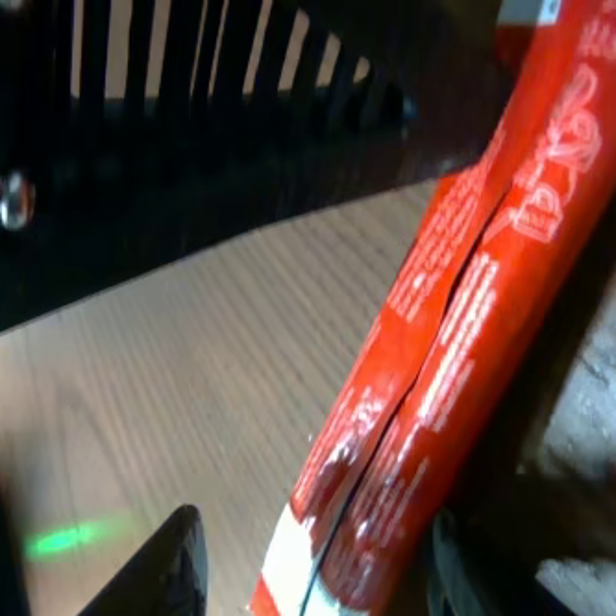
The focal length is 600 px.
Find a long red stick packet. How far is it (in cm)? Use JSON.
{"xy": [498, 246], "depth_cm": 7.6}
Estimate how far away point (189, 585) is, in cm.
7.7
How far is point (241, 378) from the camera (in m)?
0.147
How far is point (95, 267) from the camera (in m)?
0.067
